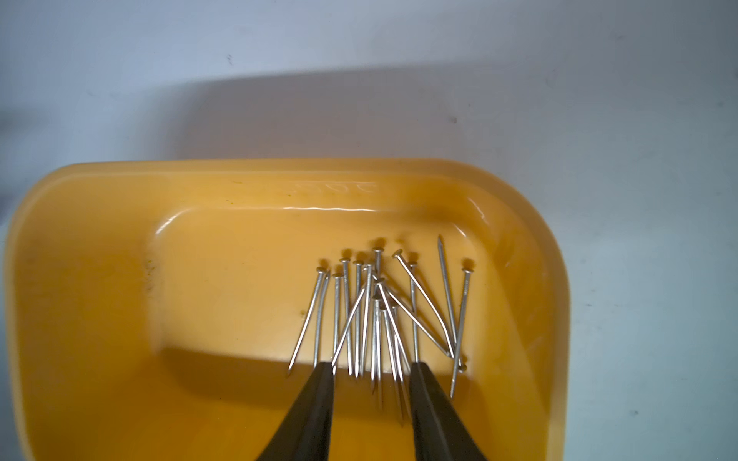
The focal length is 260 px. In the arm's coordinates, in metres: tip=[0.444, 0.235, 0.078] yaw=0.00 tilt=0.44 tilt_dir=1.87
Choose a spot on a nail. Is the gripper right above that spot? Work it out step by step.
Nail: at (321, 271)
Going straight down, the gripper lands at: (385, 312)
Offset right in the picture: about -0.040 m
Offset up in the picture: about 0.022 m
Picture right, in the arm's axes = (cos(yaw), sin(yaw)) = (cos(0.00), sin(0.00)) = (1.000, 0.000)
Picture up, in the arm's axes = (-sin(yaw), cos(yaw)) = (0.000, 1.000)
Move = offset right * picture right + offset up * picture up = -0.040 * (1.000, 0.000) + 0.022 * (0.000, 1.000) = (-0.040, 0.022) m
Goal = tip + move = (0.444, 0.235) + (-0.040, 0.022) = (0.404, 0.257) m
Distance to move = sqrt((-0.040)^2 + 0.022^2) = 0.046 m
Lined up (within 0.02 m)? 0.046 >= 0.02, so no
